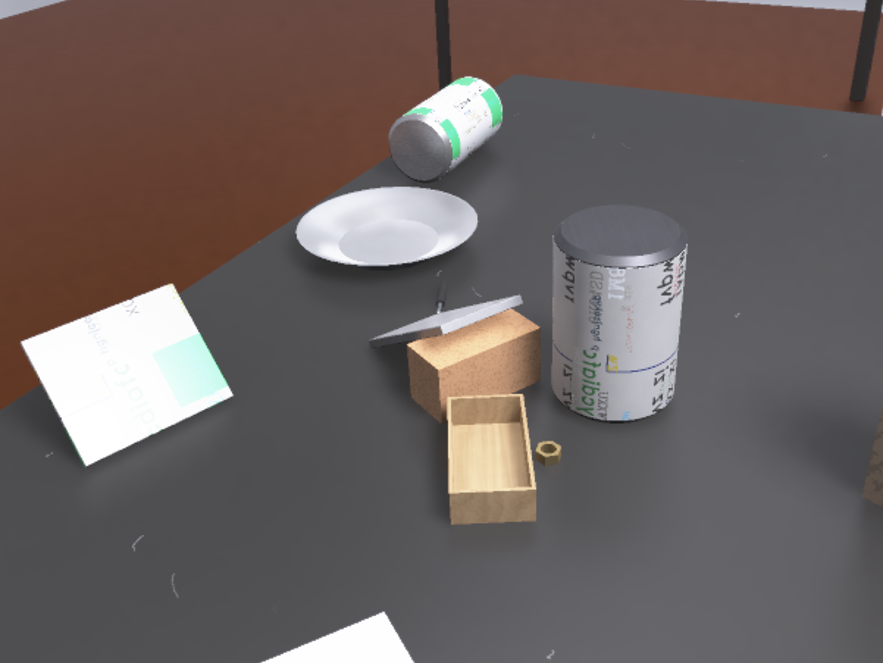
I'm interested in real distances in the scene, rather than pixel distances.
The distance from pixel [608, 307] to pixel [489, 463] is 11 cm.
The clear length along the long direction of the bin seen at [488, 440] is 8 cm.
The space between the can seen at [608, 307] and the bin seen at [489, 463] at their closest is 3 cm.
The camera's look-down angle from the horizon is 32 degrees.
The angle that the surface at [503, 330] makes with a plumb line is 90 degrees.
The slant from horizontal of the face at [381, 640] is 0 degrees.
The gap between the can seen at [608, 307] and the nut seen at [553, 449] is 3 cm.
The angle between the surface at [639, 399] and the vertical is 0 degrees.
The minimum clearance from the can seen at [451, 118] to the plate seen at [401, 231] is 5 cm.
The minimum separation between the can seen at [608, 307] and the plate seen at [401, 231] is 15 cm.
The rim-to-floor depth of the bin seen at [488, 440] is 2 cm.
